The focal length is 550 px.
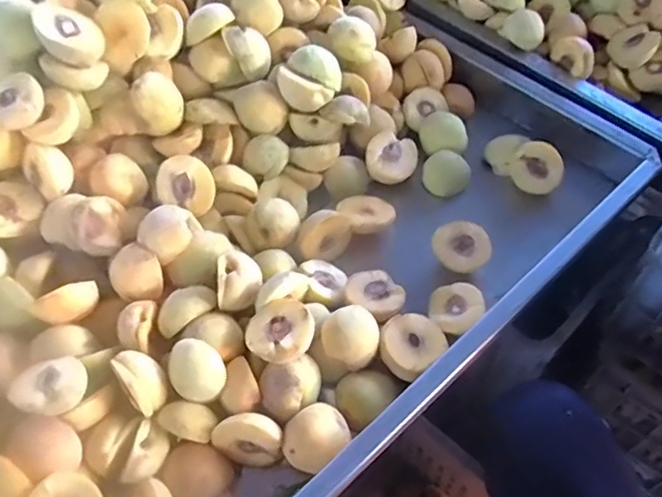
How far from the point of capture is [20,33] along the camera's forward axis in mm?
621

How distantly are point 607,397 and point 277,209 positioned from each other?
0.535m

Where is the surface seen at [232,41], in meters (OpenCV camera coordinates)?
(-0.108, -0.226, 0.660)

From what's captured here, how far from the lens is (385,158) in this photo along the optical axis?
0.696 meters

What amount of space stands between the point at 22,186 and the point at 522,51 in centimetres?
63.0

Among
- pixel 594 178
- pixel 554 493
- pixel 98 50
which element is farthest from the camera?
pixel 594 178

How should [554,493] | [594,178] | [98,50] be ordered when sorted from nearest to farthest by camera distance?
[554,493] → [98,50] → [594,178]

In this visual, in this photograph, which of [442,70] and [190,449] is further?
[442,70]

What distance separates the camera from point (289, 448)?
1.540ft

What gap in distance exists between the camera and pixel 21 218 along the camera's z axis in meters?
0.598

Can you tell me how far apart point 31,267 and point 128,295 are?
0.107 m

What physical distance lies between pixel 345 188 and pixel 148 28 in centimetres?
26.8

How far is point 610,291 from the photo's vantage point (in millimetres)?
707

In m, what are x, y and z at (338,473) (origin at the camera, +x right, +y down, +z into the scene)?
(0.007, 0.195, 0.460)

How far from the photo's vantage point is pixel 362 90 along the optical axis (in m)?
0.707

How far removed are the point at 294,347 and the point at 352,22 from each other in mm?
420

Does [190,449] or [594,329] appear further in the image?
[594,329]

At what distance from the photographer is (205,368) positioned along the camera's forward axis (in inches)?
19.72

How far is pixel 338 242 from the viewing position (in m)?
0.646

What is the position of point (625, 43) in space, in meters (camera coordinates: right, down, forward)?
(0.390, -0.268, 0.745)

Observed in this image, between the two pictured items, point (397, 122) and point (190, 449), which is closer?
point (190, 449)

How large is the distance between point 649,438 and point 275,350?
57.7 cm

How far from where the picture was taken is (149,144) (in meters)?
0.669
